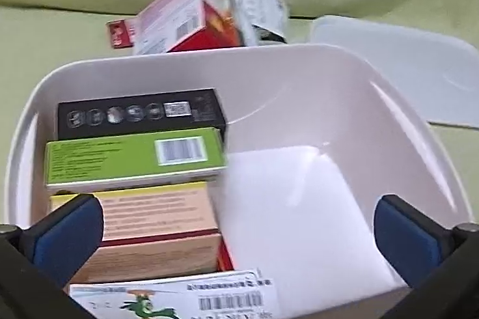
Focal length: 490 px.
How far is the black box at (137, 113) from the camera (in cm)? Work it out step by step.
Actual span: about 12.4 cm
Opposite edges: (57, 112), (224, 116)
Span in the image = sqrt((224 - 57)^2 + (116 - 112)^2) = 167 px
Distance from the camera = focal length * actual span / span in the image = 490 * 12.4 / 167 = 36.4 cm
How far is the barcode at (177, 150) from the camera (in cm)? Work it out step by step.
Actual span: about 3.2 cm
Opposite edges: (156, 153), (204, 148)
Span in the image = sqrt((204 - 156)^2 + (153 - 148)^2) = 48 px
Distance from the camera = focal length * actual span / span in the image = 490 * 3.2 / 48 = 32.7 cm
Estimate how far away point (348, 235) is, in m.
0.39
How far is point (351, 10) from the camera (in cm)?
71.4
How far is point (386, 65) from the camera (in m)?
0.62
